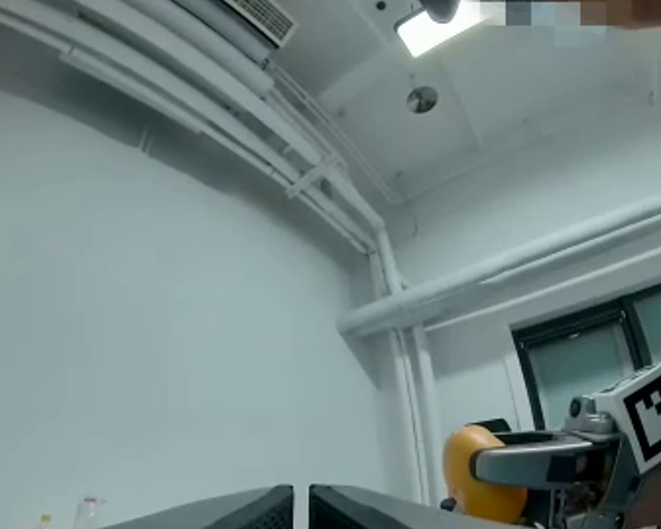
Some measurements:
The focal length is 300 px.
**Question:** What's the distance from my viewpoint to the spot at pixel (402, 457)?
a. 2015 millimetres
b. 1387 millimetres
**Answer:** a

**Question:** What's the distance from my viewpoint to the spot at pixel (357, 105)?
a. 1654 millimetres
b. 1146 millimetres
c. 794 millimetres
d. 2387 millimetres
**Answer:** d

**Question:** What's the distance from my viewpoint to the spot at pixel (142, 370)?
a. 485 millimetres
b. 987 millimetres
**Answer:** b

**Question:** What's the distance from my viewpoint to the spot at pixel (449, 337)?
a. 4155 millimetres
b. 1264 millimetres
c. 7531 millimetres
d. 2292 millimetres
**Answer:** d

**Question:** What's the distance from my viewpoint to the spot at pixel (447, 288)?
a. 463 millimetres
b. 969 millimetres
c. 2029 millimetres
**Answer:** c

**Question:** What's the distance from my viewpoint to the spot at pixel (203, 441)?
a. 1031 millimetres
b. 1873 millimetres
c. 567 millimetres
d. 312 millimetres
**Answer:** a

